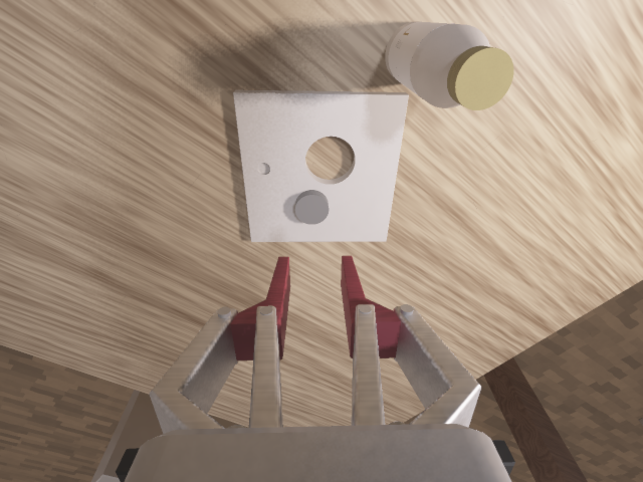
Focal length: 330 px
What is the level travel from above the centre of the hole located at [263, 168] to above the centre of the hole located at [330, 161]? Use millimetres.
68

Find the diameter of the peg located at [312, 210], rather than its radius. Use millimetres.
36

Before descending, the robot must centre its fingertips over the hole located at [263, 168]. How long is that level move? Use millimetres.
56

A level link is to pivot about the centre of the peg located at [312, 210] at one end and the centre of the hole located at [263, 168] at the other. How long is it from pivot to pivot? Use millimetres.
64

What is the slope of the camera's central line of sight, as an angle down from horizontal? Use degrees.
56

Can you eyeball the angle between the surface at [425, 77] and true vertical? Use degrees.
20

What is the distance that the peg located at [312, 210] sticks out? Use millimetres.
12

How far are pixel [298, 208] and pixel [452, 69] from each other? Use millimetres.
206

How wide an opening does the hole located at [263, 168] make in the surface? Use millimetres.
13

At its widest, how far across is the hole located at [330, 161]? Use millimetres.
51

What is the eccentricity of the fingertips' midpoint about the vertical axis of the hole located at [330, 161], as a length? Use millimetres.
26

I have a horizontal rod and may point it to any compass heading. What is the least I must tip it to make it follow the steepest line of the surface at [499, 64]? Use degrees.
0

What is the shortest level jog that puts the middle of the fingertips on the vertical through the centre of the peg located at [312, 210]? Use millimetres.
68

